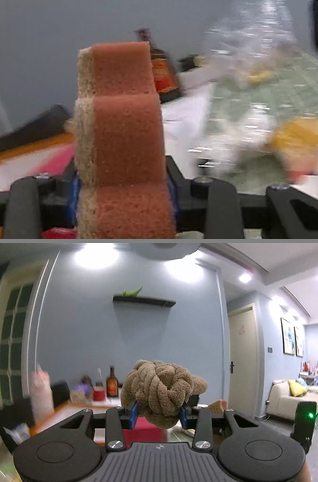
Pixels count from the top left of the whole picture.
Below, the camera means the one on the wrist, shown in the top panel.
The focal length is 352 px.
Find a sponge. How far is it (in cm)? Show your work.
Location: (125, 139)
Opposite edges: (75, 148), (164, 144)
Apparent size = sqrt((164 - 75)^2 + (148 - 144)^2) = 89 px
Real size: about 2.8 cm
Distance from the camera = focal length * real size / apparent size = 352 * 2.8 / 89 = 11.1 cm
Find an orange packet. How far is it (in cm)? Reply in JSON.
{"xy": [303, 134], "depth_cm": 35.3}
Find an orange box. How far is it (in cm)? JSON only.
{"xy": [17, 162], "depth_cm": 59.9}
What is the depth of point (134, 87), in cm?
12.2
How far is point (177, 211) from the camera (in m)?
0.095
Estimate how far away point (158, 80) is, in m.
1.114
